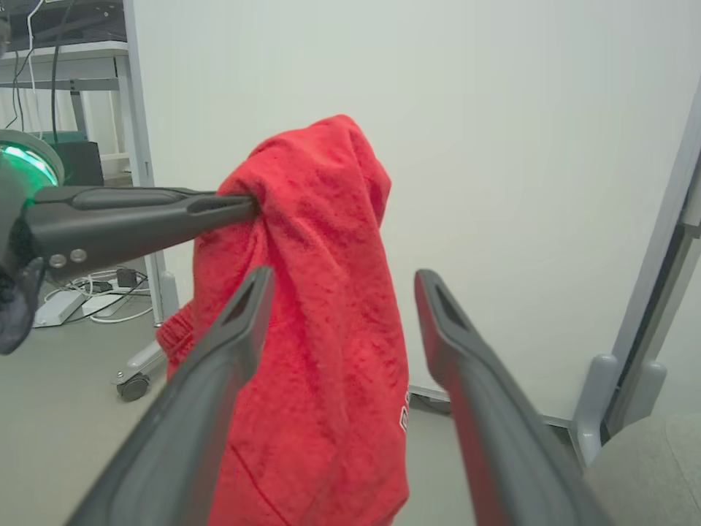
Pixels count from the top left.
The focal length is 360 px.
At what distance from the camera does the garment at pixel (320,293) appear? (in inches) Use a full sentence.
The camera sees the garment at pixel (320,293) at a depth of 5.7 in.
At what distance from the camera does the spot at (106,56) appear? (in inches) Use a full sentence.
The camera sees the spot at (106,56) at a depth of 33.0 in.
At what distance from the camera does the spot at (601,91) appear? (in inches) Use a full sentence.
The camera sees the spot at (601,91) at a depth of 19.9 in.
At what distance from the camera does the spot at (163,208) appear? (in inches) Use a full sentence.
The camera sees the spot at (163,208) at a depth of 5.3 in.
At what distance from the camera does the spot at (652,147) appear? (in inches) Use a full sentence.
The camera sees the spot at (652,147) at a depth of 20.0 in.
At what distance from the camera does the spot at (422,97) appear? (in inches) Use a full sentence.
The camera sees the spot at (422,97) at a depth of 22.8 in.
